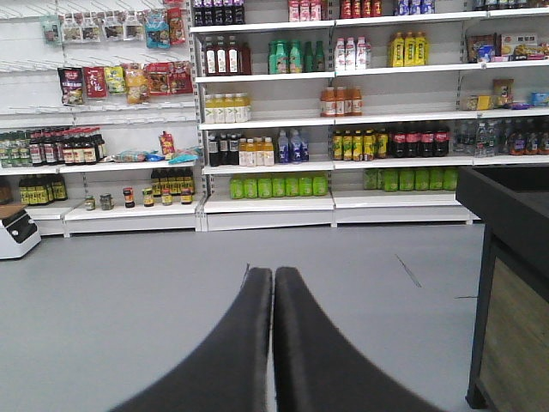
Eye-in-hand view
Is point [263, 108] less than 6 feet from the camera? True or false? false
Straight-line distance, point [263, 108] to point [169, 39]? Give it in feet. 2.6
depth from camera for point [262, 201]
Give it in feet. 9.7
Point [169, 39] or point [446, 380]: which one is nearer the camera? point [446, 380]
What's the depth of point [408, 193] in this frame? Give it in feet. 9.7
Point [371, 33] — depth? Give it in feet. 9.3
